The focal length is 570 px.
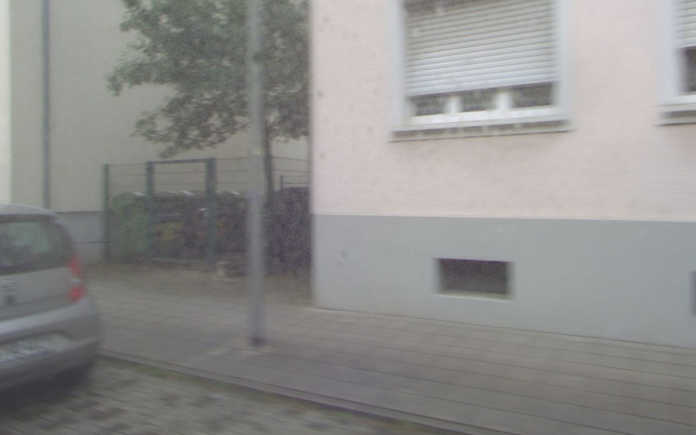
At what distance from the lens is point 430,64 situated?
6.40 m

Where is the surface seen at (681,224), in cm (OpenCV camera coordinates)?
(292, 5, 511)

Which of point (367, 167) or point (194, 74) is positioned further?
point (194, 74)

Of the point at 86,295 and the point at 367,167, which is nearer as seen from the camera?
the point at 86,295

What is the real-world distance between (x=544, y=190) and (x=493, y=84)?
1229mm

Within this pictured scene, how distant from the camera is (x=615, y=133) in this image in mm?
5369

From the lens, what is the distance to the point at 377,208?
21.6 ft

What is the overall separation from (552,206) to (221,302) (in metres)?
4.20

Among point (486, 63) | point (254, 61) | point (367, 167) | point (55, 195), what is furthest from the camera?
point (55, 195)

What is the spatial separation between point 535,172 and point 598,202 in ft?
2.07

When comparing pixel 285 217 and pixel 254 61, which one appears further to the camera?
pixel 285 217

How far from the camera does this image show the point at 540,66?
19.0 ft

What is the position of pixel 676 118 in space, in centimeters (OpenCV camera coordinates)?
(288, -84, 510)

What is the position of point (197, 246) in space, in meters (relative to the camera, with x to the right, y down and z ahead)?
(-3.32, 0.62, 12.39)

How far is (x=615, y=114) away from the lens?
536 centimetres

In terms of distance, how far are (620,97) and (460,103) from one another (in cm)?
159

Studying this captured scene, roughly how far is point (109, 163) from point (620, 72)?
9901mm

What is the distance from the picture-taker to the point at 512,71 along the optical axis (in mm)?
5961

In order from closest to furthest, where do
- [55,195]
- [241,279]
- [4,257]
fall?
[4,257]
[241,279]
[55,195]

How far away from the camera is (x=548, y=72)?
5.78 meters

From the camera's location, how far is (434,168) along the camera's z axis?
20.5ft

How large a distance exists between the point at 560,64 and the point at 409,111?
167 centimetres

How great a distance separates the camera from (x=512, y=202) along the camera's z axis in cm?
584
